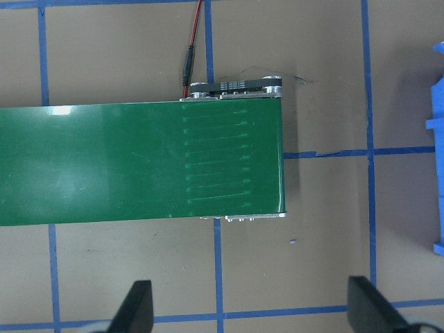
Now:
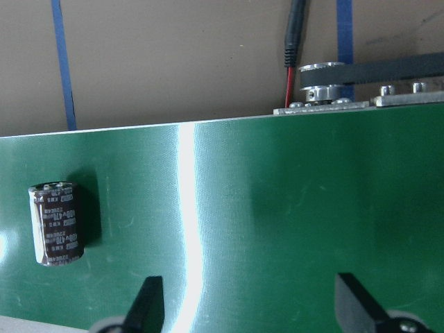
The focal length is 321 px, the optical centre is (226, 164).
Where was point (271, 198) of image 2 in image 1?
[178, 138]
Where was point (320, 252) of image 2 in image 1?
[200, 162]
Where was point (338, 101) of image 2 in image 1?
[205, 97]
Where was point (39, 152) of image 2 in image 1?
[42, 118]
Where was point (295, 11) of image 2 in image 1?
[187, 60]
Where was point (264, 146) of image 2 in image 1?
[175, 114]
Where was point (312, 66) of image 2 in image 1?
[195, 83]
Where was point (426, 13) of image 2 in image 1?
[243, 67]
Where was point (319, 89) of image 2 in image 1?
[198, 93]
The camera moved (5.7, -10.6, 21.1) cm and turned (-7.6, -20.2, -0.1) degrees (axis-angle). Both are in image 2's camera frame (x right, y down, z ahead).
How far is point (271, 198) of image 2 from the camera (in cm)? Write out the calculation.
In image 1: (178, 138)
Lens distortion: small
Corrected for the turn = (178, 138) rotated by (7.6, 20.2, 0.1) degrees = (293, 93)
Disparity in y = 93 − 198 = -105 px
Pixels from centre = 93 − 164 = -71 px
Depth = (focal length × move down − pixels from centre × move ahead) ÷ disparity = (321 × (-10.6) − (-71) × 21.1) ÷ (-105) = (-3402.6 − (-1498.1)) ÷ (-105) = -1904.5 ÷ (-105) = 18.1 cm
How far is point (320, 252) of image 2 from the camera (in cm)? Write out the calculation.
In image 1: (200, 162)
Lens distortion: small
Corrected for the turn = (200, 162) rotated by (7.6, 20.2, 0.1) degrees = (316, 118)
Disparity in y = 118 − 252 = -134 px
Pixels from centre = 118 − 164 = -46 px
Depth = (focal length × move down − pixels from centre × move ahead) ÷ disparity = (321 × (-10.6) − (-46) × 21.1) ÷ (-134) = (-3402.6 − (-970.6)) ÷ (-134) = -2432 ÷ (-134) = 18.1 cm
